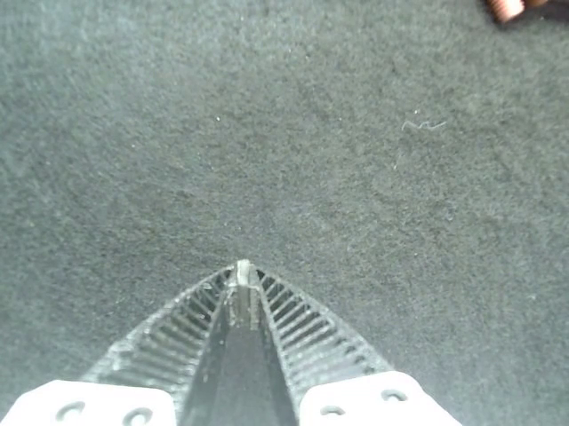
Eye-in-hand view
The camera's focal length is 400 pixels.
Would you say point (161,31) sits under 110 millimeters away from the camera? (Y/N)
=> N
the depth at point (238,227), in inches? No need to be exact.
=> approx. 5 inches
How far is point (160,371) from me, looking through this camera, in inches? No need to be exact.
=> approx. 3 inches
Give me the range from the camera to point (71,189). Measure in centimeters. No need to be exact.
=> approx. 13 centimeters
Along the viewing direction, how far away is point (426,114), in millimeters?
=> approx. 142 millimeters
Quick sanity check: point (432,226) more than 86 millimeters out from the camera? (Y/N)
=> Y
